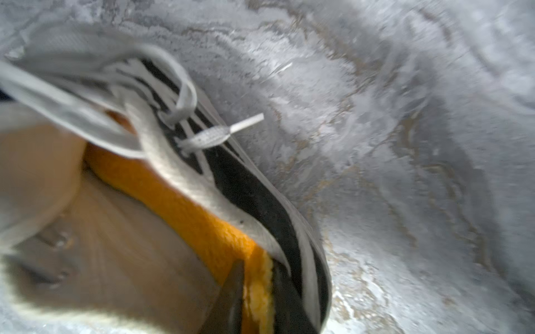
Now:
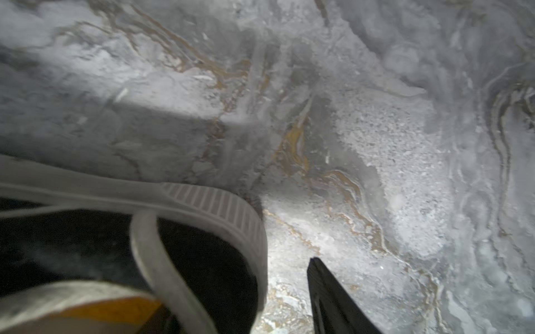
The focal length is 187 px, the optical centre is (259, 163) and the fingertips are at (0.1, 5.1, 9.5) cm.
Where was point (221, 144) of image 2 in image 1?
[346, 116]
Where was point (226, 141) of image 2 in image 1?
[351, 114]
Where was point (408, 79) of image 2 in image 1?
[521, 99]
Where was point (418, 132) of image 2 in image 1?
[532, 149]
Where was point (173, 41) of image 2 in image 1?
[332, 39]
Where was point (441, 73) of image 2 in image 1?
out of view
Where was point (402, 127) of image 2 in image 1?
[515, 140]
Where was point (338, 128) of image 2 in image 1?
[450, 127]
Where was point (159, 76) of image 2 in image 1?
[315, 59]
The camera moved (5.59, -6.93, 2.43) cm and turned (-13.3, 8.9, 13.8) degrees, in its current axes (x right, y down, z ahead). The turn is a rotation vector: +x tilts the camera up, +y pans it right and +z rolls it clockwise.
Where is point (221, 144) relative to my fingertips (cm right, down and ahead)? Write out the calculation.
Match in image 1: (346, 116)
Lens distortion: small
Without the rotation = (346, 116) rotated by (13.3, -8.9, -13.8) degrees = (300, 53)
Disparity in y = 53 - 144 = -91 px
Pixels from centre = 53 - 163 = -110 px
Depth = (focal length * move down - pixels from centre * move ahead) / disparity = (187 * (-6.93) - (-110) * 2.43) / (-91) = (-1295.91 - (-267.3)) / (-91) = -1028.61 / (-91) = 11.3 cm
Right of the camera = (x - centre x) * depth / focal length = (221 - 259) * 11.3 / 187 = -2.3 cm
Down from the camera = (y - centre y) * depth / focal length = (144 - 163) * 11.3 / 187 = -1.1 cm
From the fingertips = (right, down, depth) - fingertips = (-2.3, -1.1, 11.3) - (0.1, 5.1, 9.5) = (-2.4, -6.2, 1.8) cm
Is that point where the fingertips would close? no
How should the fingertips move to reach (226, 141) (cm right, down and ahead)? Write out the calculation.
Match in image 1: (351, 114)
Lens distortion: small
Without the rotation = (351, 114) rotated by (13.3, -8.9, -13.8) degrees = (305, 50)
Disparity in y = 50 - 141 = -91 px
Pixels from centre = 50 - 163 = -113 px
Depth = (focal length * move down - pixels from centre * move ahead) / disparity = (187 * (-6.93) - (-113) * 2.43) / (-91) = (-1295.91 - (-274.59)) / (-91) = -1021.32 / (-91) = 11.2 cm
Right of the camera = (x - centre x) * depth / focal length = (226 - 259) * 11.2 / 187 = -2.0 cm
Down from the camera = (y - centre y) * depth / focal length = (141 - 163) * 11.2 / 187 = -1.3 cm
From the fingertips = (right, down, depth) - fingertips = (-2.0, -1.3, 11.2) - (0.1, 5.1, 9.5) = (-2.1, -6.4, 1.7) cm
Is that point where the fingertips would close? no
